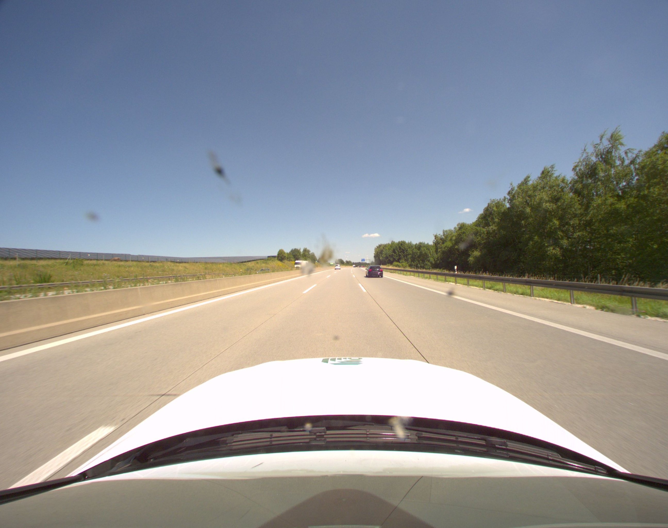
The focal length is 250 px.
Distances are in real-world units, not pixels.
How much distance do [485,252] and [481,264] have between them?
1.90 meters

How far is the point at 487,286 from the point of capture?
53.3 ft

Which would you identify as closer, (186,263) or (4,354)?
(4,354)

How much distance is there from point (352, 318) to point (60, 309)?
276 inches

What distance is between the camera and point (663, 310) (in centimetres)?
726

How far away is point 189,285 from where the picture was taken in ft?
35.4

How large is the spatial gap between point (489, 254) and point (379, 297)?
33.4 metres

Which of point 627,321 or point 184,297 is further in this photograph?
point 184,297

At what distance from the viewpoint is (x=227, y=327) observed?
617 cm

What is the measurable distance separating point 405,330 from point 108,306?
320 inches

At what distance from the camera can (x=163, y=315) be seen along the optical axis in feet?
25.7

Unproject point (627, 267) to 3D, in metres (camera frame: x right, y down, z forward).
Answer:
(24.15, 0.45, 20.93)

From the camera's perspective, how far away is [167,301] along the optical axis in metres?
9.31

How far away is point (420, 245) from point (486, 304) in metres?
44.0

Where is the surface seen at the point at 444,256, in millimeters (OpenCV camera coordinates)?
(22844, -1281, 54163)

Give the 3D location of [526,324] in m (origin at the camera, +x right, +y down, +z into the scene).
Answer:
(4.62, 1.49, 6.13)

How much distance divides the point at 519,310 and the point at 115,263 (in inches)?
1923

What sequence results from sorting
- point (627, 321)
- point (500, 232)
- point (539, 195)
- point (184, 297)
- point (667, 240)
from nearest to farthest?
point (627, 321) < point (184, 297) < point (667, 240) < point (539, 195) < point (500, 232)

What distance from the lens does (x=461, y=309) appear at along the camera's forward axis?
828 cm

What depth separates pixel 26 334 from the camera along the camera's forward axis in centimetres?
514

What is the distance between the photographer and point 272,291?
1474 cm

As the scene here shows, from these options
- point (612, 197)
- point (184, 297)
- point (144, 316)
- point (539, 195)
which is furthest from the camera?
point (539, 195)

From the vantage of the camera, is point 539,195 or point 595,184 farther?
point 539,195
